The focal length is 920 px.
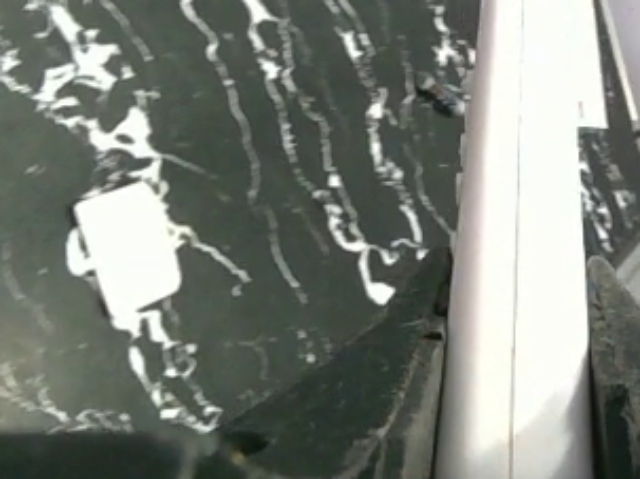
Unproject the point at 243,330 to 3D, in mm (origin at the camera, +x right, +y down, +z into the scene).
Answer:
(-32, 41, 449)

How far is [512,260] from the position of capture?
11.0 cm

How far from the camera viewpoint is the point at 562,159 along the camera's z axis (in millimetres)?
123

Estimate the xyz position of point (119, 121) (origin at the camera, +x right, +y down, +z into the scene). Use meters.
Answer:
(-0.081, -0.050, 0.408)

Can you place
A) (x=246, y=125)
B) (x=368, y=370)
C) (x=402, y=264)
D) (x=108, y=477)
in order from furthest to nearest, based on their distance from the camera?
1. (x=402, y=264)
2. (x=246, y=125)
3. (x=368, y=370)
4. (x=108, y=477)

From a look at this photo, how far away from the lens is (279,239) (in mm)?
468

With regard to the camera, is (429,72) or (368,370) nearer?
(368,370)

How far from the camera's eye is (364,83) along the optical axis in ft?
1.714

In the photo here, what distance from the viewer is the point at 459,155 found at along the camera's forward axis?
0.582 metres

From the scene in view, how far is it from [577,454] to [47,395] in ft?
1.025

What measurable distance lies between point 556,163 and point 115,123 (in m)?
0.308

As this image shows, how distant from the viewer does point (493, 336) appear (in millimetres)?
103

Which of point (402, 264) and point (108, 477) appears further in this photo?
point (402, 264)

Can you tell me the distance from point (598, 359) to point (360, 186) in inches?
16.39

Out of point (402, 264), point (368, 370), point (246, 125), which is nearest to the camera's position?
point (368, 370)

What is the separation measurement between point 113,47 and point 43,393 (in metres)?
0.142

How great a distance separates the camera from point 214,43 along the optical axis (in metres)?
0.446

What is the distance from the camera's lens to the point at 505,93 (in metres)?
0.133

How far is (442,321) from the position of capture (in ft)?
0.370

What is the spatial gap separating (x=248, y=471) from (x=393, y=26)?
0.521 meters

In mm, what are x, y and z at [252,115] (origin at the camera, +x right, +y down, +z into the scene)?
(-31, -61, 459)

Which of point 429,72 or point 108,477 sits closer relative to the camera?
point 108,477
